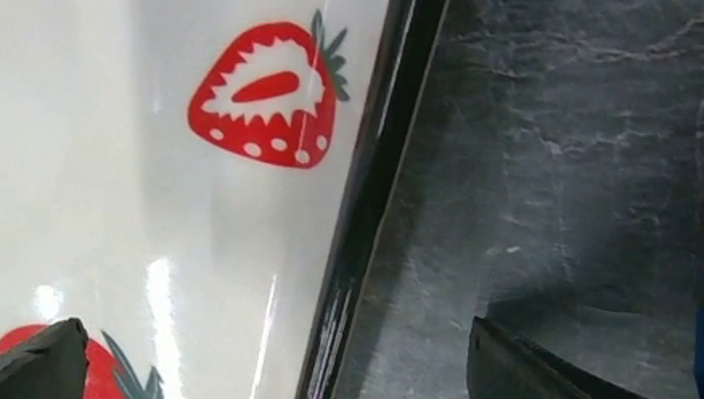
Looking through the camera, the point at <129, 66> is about one hundred fifty-four millimetres away.
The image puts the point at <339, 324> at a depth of one hundred fifty-nine millimetres.
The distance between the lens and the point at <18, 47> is one hundred sixty-five millimetres.
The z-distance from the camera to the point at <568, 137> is one hundred twenty-seven millimetres.
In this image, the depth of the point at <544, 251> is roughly one hundred thirty-nine millimetres.
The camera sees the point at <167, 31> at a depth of one hundred forty-six millimetres.
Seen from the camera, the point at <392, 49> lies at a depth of one hundred twenty-eight millimetres.
